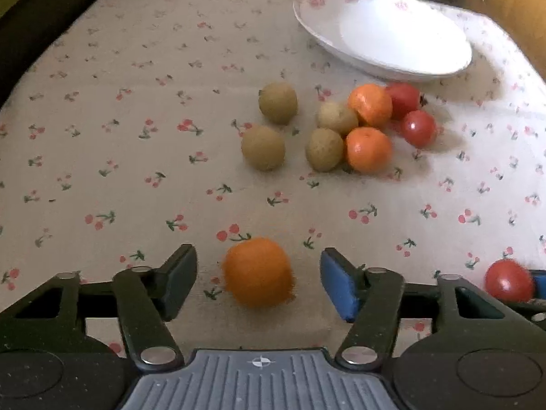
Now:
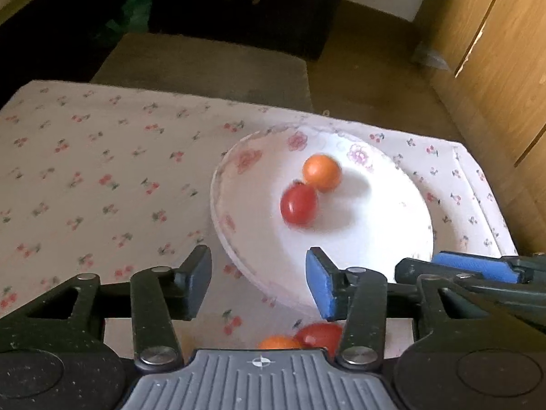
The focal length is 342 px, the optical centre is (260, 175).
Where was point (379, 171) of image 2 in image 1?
[418, 14]
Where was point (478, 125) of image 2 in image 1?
hidden
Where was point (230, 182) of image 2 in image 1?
[305, 11]
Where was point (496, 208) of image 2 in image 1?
[524, 59]
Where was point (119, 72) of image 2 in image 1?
out of view
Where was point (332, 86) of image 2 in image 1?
hidden
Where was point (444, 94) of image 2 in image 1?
hidden
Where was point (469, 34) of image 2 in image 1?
out of view
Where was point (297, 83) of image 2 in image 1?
out of view
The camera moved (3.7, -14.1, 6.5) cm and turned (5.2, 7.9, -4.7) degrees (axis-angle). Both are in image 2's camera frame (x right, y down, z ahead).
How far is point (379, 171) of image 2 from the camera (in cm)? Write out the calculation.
In image 1: (418, 14)
Lens distortion: too large to triangulate
Depth by eye ≈ 31.5 cm
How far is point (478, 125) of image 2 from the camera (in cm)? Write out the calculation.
In image 1: hidden, so can't triangulate
Depth by eye ≈ 88.7 cm
